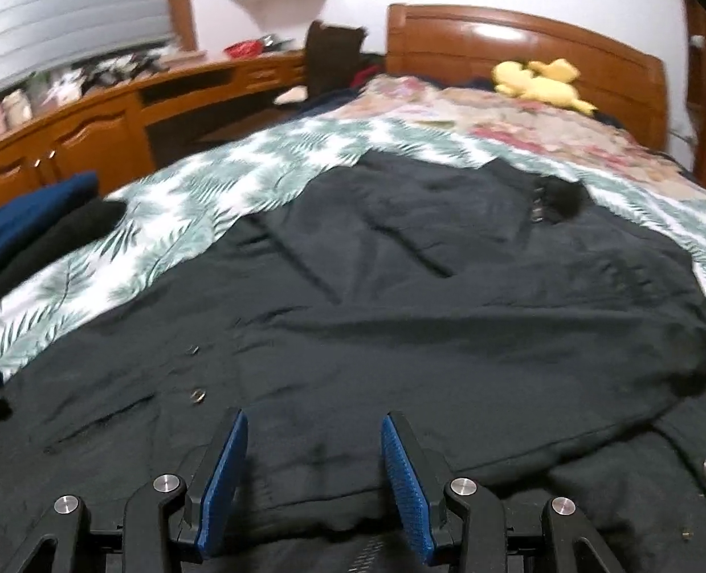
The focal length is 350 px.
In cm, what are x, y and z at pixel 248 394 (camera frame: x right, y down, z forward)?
(-5.1, 5.3, 16.2)

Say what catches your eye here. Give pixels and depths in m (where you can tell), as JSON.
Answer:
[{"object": "headboard", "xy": [494, 29]}, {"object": "wooden desk", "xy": [56, 138], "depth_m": 0.696}, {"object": "yellow plush toy", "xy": [540, 84], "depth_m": 1.175}]

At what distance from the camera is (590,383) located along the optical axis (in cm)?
15.2

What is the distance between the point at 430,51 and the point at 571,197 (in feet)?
4.997

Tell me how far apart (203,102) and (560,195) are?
1340 mm

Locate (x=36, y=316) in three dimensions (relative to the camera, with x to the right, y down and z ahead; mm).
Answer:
(-304, 19, 236)

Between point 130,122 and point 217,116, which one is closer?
point 130,122

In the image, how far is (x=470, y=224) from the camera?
31.5cm

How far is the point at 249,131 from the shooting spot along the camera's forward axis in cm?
122.2

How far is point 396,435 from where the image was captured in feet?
0.329

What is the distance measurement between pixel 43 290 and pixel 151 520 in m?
0.353

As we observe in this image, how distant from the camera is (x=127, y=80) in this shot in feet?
3.471

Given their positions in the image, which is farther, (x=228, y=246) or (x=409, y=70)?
(x=409, y=70)

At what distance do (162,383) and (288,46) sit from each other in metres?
2.292

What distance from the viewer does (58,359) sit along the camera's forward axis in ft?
0.557

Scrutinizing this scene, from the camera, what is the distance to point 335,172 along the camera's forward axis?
40.5cm

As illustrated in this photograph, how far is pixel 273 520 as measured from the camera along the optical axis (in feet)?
0.348

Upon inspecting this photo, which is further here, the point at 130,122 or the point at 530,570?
the point at 130,122
